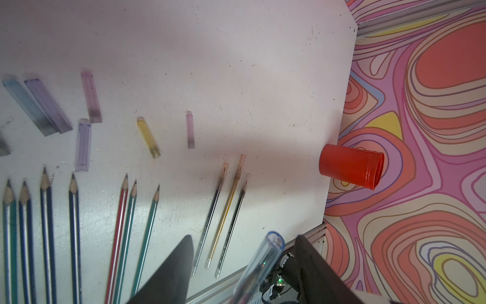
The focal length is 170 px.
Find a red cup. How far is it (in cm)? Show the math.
Pixel: (355, 166)
Edge pixels: (348, 181), (354, 148)
Size in pixels = sqrt((354 - 348)^2 + (181 - 148)^2) = 34 px
Actual size: about 9.7 cm
Depth = focal length * actual size / size in pixels = 170 * 9.7 / 34 = 48.5 cm
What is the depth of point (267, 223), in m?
0.422
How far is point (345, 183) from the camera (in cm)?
66.1
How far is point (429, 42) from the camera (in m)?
0.522
